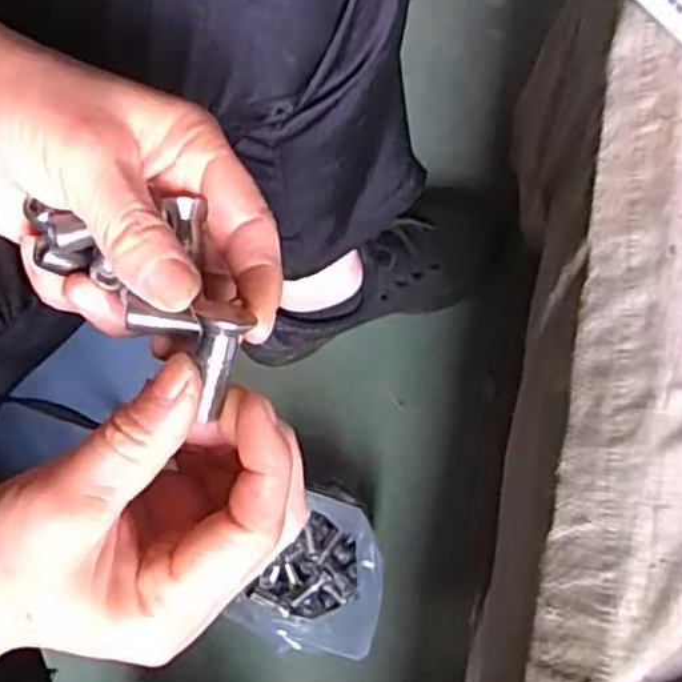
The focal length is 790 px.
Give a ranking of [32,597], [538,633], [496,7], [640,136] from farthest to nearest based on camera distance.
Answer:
[496,7]
[640,136]
[538,633]
[32,597]

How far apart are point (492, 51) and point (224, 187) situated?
590 mm

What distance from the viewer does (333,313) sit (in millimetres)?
608

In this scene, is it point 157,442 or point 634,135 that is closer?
point 157,442

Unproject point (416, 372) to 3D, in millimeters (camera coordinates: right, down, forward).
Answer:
(66, 28, 688)

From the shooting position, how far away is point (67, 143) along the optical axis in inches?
8.95

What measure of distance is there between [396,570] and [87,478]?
0.496 metres

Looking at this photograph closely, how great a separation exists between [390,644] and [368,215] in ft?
1.188

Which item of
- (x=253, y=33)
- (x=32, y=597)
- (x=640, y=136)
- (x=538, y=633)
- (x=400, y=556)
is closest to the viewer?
(x=32, y=597)

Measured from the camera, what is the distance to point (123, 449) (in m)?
0.220

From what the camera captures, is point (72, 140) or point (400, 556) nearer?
point (72, 140)

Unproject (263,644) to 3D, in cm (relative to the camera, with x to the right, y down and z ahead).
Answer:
(-6.5, 25.4, 64.8)

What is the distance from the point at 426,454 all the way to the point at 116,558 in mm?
491

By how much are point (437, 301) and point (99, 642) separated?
1.591 feet

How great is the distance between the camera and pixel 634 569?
1.149 feet

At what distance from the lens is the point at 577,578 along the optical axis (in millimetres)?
363

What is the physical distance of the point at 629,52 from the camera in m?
0.424

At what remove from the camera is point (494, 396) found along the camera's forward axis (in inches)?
27.08

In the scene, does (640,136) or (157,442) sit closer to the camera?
(157,442)

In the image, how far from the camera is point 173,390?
0.734 ft

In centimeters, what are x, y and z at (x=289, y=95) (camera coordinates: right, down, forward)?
(-2.3, -10.8, 35.2)

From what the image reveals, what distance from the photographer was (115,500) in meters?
0.217
